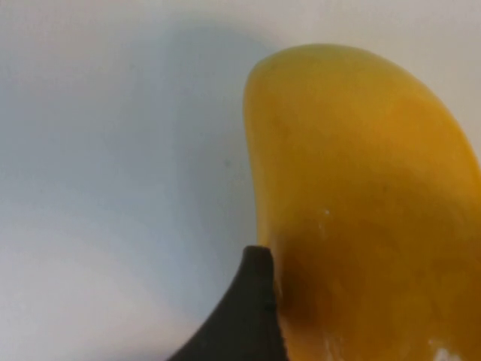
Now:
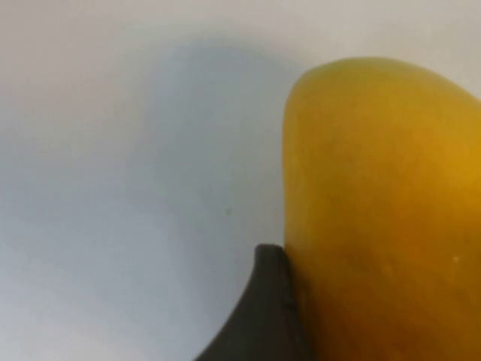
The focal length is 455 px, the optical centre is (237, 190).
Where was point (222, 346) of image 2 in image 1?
on the gripper
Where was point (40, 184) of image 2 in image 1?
[59, 127]
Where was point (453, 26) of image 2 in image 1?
[438, 17]
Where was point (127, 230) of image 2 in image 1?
[136, 175]
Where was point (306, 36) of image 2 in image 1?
[309, 14]
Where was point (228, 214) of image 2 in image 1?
[228, 168]
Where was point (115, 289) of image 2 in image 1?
[121, 227]
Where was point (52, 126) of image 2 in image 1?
[75, 75]
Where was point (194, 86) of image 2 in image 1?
[206, 49]
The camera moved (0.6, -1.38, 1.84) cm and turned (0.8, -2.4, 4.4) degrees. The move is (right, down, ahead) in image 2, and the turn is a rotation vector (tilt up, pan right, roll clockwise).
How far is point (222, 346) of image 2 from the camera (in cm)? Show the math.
In image 1: it moves with the camera, so can't triangulate
Depth: about 7.0 cm
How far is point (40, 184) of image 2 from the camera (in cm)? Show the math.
In image 1: (59, 127)
Lens distortion: small
With the camera's turn undone = (59, 127) rotated by (-0.8, 2.4, -4.4) degrees = (77, 147)
Parallax in x = 77 - 40 = 37 px
Pixels from centre = 77 - 237 = -160 px
Depth = (focal length * move right - pixels from centre * move ahead) / parallax = (455 * 0.6 - (-160) * 1.84) / 37 = (273 - (-294.4)) / 37 = 567.4 / 37 = 15.3 cm
